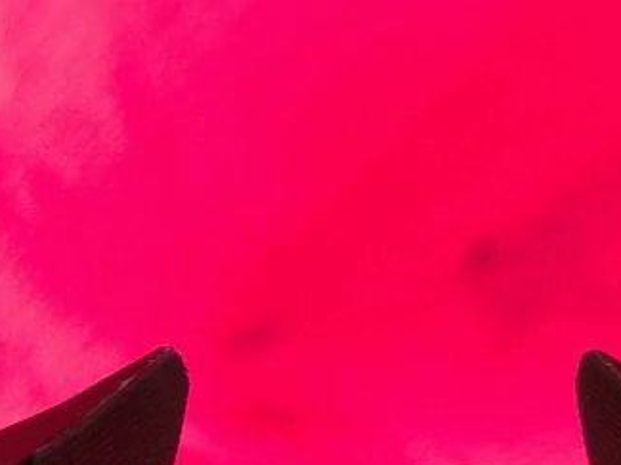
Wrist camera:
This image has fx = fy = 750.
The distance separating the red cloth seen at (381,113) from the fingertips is 1.9 inches.
